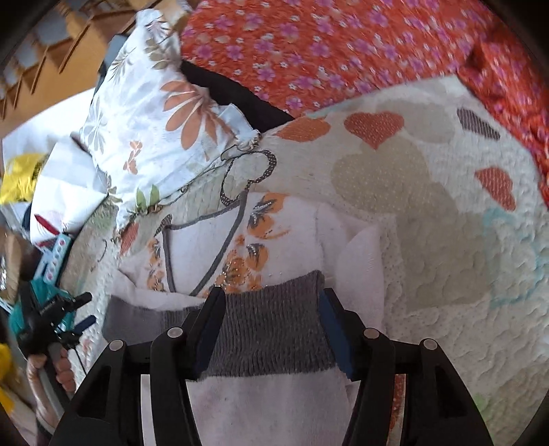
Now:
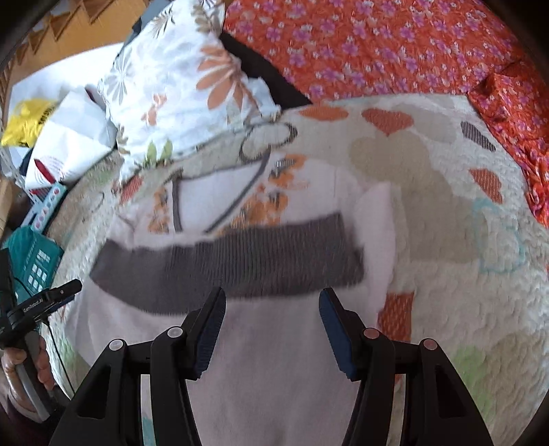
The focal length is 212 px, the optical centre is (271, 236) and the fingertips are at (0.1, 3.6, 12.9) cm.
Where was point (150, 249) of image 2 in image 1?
[148, 308]
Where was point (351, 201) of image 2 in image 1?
[335, 249]
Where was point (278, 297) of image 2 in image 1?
[254, 376]
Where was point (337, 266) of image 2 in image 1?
[314, 342]
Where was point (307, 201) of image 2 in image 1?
[288, 251]
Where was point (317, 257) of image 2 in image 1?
[293, 330]
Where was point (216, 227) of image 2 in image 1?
[202, 287]
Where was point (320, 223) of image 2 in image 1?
[299, 284]
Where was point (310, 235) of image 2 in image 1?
[287, 303]
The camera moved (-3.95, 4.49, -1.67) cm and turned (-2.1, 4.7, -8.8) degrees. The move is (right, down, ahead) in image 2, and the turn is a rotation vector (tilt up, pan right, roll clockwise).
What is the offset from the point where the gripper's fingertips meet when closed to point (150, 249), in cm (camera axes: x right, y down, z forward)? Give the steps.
Same point in image 1: (148, 308)
Lens distortion: too large to triangulate
Depth by eye ~ 24.8 cm
Right of the camera ~ -16.1 cm
Down from the camera ~ 1.8 cm
From the fingertips = (right, down, depth) - fingertips = (-16.1, 1.8, 24.8) - (0.1, 3.6, 12.9) = (-16.2, -1.8, 11.9) cm
Between the fingers? no
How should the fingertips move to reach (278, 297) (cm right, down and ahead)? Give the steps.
Same point in image 1: (254, 376)
Lens distortion: too large to triangulate
Depth by eye ~ 14.4 cm
Right of the camera ~ 0.5 cm
Down from the camera ~ 4.3 cm
From the fingertips = (right, down, depth) - fingertips = (0.5, 4.3, 14.4) - (0.1, 3.6, 12.9) = (0.4, 0.7, 1.5) cm
Between the fingers? maybe
